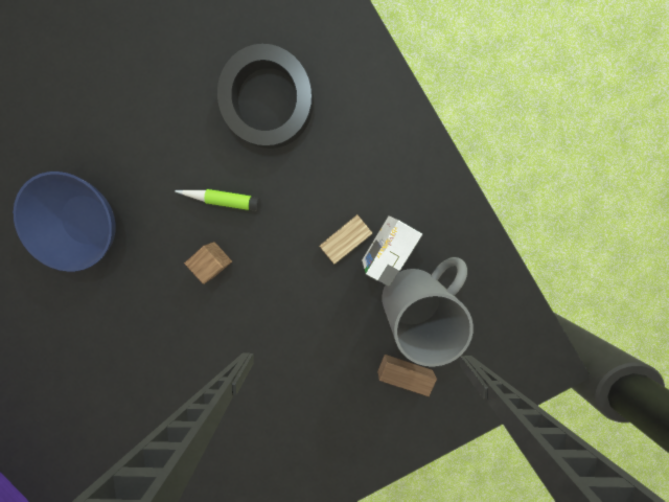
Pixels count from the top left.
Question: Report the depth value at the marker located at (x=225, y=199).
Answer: 38.2 cm

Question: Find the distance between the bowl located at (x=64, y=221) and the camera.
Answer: 40.7 cm

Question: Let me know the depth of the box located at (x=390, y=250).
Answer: 33.0 cm

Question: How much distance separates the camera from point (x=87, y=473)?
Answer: 48.2 cm

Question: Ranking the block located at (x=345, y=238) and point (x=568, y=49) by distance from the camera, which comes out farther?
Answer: point (x=568, y=49)

